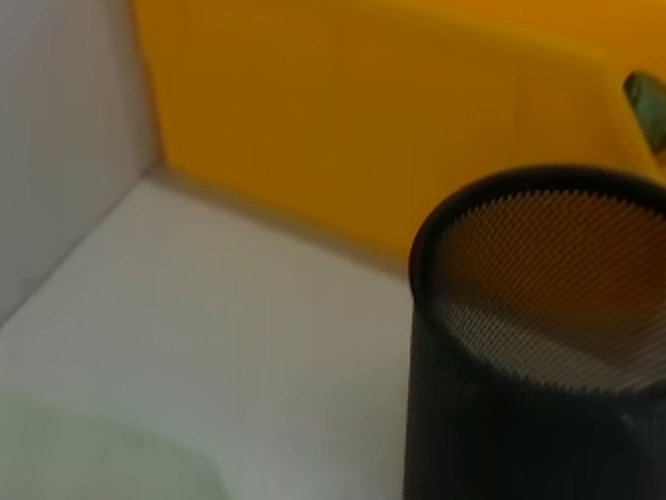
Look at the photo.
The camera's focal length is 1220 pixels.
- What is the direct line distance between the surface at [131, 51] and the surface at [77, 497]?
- 0.192 meters.
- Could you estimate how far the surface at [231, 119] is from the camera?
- 0.461 meters.
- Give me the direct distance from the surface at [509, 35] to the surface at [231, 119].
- 0.132 meters.
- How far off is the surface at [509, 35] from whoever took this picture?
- 0.364 meters.
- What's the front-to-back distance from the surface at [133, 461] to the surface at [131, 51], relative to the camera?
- 0.124 meters.
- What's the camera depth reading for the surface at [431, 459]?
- 0.342 meters.
